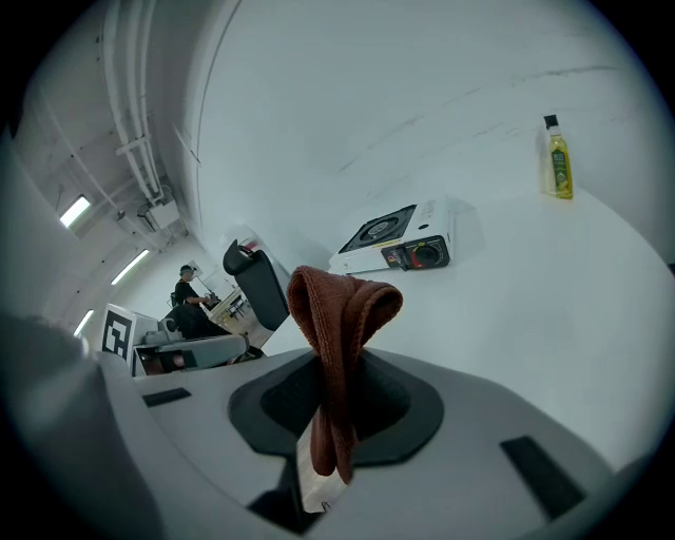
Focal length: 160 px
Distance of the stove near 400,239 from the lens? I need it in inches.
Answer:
13.2 inches
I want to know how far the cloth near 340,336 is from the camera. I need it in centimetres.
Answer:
8.6 centimetres
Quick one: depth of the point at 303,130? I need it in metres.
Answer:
0.515 metres
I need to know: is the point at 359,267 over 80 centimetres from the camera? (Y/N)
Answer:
N
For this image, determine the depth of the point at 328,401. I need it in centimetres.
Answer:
8.5 centimetres
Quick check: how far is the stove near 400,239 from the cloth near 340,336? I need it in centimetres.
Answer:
29.9 centimetres
